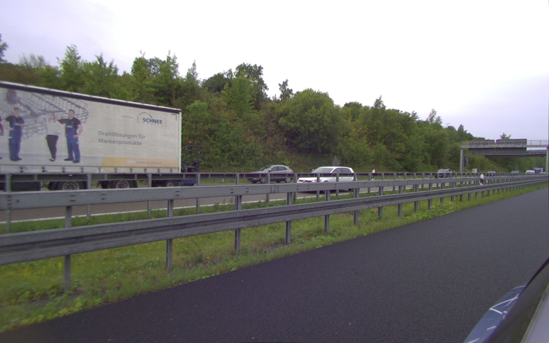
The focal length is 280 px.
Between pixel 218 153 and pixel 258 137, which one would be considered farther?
pixel 258 137

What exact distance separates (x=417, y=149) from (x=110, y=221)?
5953 centimetres

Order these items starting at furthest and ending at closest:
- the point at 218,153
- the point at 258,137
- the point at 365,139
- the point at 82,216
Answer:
the point at 365,139 → the point at 258,137 → the point at 218,153 → the point at 82,216

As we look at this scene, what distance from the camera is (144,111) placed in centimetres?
1265

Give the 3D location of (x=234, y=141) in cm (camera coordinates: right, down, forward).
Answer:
(-420, -292, 3252)

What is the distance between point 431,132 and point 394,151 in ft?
82.6

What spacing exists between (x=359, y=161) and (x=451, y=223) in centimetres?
4034

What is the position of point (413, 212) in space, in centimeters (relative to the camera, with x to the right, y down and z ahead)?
(505, 151, 1002)

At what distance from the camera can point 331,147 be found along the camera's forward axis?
4203 cm

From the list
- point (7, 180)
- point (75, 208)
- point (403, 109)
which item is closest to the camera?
point (75, 208)

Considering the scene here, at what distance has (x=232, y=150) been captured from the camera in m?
32.1

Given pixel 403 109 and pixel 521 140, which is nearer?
pixel 403 109

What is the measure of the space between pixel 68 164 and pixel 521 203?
19.6 m

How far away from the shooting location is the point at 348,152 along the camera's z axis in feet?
146

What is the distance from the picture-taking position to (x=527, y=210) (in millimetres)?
10541

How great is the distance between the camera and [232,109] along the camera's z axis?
114ft

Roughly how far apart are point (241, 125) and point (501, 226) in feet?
90.6

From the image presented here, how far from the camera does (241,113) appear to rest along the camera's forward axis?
38.7m

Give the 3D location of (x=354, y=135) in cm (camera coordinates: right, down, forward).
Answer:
(1560, -592, 5318)

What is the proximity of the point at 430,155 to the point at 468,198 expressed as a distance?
184 ft

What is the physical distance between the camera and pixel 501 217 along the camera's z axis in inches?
358

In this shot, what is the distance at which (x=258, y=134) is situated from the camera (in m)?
41.0

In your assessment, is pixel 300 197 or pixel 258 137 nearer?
pixel 300 197
